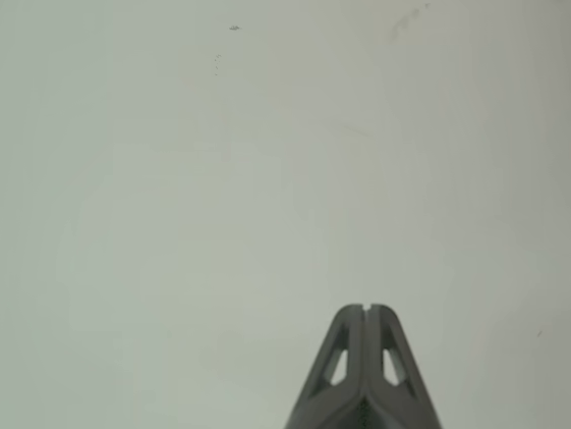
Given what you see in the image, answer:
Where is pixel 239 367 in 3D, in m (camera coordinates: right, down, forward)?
(-0.065, 0.208, 0.675)

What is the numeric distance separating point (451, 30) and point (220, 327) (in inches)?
17.47

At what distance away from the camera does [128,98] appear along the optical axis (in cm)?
56.5

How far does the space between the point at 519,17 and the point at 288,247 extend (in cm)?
35.3

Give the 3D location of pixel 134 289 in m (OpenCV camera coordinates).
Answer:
(-0.185, 0.094, 0.642)

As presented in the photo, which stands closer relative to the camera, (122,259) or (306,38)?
(306,38)

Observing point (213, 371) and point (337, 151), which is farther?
point (213, 371)

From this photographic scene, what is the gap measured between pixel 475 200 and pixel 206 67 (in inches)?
12.89

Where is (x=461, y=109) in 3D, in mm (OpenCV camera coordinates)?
(190, -115, 537)

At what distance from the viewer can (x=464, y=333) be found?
63.2 cm

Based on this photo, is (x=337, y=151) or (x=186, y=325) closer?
(x=337, y=151)

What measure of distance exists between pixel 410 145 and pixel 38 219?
0.429 meters

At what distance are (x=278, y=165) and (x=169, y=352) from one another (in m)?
0.294

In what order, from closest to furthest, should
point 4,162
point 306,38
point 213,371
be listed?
1. point 306,38
2. point 4,162
3. point 213,371

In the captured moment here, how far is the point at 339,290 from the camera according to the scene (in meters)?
0.623

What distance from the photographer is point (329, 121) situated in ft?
1.822

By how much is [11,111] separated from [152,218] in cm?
17.1

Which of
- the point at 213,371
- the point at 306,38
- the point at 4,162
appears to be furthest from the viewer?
the point at 213,371

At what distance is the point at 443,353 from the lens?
64.5 centimetres

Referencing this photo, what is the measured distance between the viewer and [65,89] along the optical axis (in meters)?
0.566

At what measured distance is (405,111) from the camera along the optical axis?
54.4 centimetres

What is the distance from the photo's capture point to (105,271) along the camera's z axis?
0.635m

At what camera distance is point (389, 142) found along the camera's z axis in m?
0.557
